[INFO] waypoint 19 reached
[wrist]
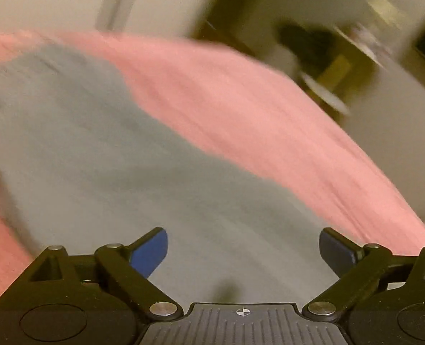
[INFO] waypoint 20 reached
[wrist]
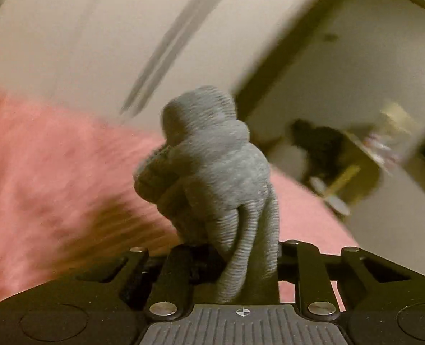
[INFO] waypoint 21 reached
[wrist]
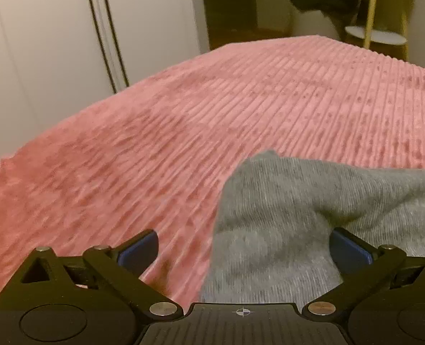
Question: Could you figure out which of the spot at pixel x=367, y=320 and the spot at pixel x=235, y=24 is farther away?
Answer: spot at pixel x=235, y=24

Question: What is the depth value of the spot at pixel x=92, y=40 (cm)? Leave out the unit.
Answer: 100.7

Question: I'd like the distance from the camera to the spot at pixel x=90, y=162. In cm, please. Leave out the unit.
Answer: 27.9

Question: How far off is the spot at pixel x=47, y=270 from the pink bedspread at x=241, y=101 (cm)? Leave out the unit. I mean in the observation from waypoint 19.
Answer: 46.2

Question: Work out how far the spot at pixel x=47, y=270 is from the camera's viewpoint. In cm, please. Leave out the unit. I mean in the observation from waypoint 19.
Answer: 8.0

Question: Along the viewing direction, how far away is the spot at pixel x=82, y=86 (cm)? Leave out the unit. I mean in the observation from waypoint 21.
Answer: 108.1

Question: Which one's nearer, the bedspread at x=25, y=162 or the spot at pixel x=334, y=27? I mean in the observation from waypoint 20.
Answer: bedspread at x=25, y=162

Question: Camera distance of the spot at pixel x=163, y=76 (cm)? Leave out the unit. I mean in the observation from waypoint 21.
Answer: 43.6

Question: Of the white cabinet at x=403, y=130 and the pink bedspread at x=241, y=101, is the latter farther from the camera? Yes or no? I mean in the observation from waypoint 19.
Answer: No

